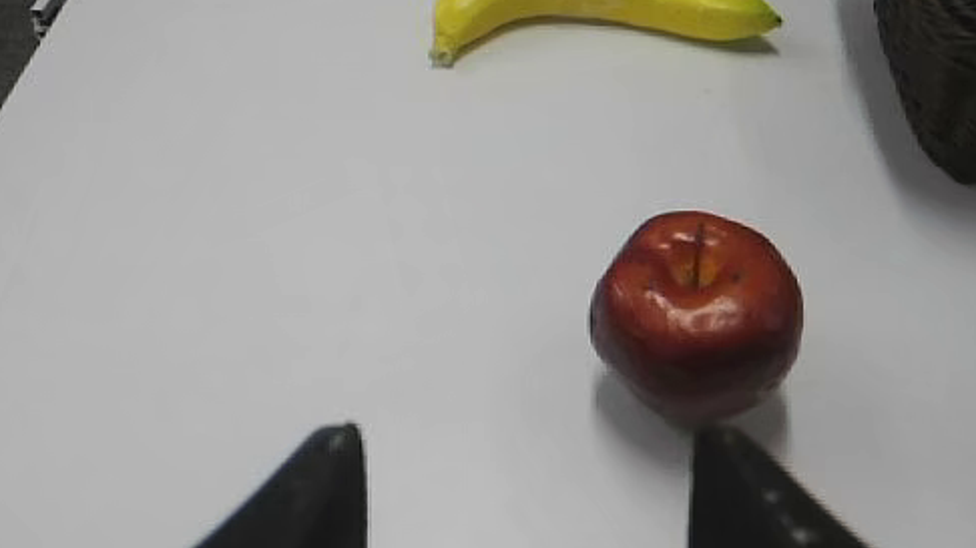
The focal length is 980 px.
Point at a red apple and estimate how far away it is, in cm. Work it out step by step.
Position in the image: (693, 314)
Edges: (627, 242), (773, 388)
Size in pixels = sqrt((773 - 627)^2 + (388 - 242)^2) = 206 px
True size: about 6.9 cm
Distance from the camera = focal length * true size / size in pixels = 980 * 6.9 / 206 = 32.8 cm
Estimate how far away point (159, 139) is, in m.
0.469
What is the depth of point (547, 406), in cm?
37.5
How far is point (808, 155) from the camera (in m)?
0.458
